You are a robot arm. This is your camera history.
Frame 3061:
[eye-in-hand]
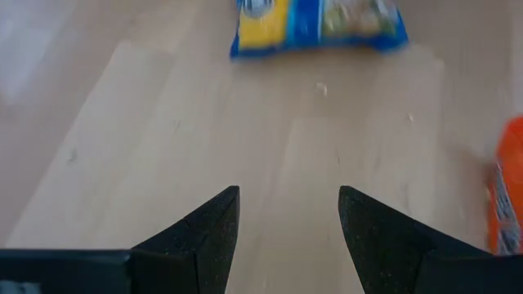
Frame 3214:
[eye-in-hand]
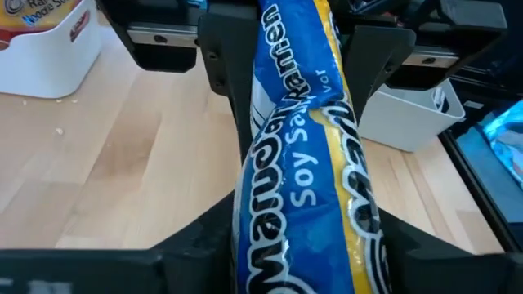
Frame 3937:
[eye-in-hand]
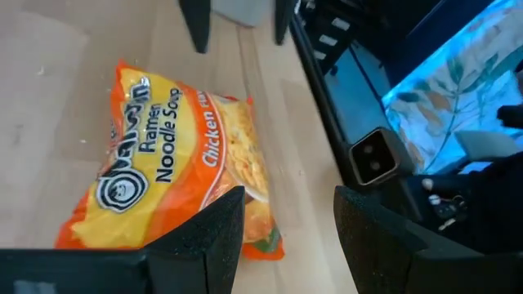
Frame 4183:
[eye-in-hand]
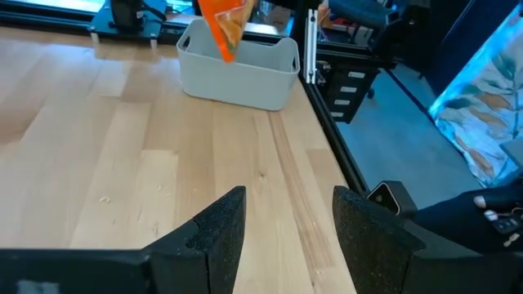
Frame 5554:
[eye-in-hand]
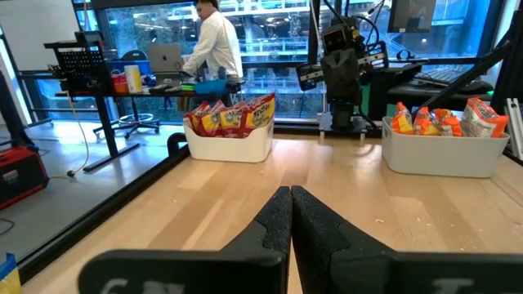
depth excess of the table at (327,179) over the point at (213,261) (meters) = 0.473
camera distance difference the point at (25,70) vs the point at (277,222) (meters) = 3.386
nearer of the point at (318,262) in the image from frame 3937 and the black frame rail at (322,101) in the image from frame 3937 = point at (318,262) in the image from frame 3937
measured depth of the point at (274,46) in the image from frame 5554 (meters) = 3.241
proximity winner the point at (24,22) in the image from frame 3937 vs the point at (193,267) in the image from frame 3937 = point at (193,267) in the image from frame 3937
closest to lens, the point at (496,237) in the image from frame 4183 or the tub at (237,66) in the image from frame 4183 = tub at (237,66) in the image from frame 4183
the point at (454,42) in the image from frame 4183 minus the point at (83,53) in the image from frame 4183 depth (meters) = 1.967
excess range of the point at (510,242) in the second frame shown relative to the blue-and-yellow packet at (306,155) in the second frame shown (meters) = 0.256
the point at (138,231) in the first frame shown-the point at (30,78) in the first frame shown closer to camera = point at (138,231) in the first frame shown
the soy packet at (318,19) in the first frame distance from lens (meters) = 0.176
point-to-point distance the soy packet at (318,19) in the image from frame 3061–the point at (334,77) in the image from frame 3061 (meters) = 0.040
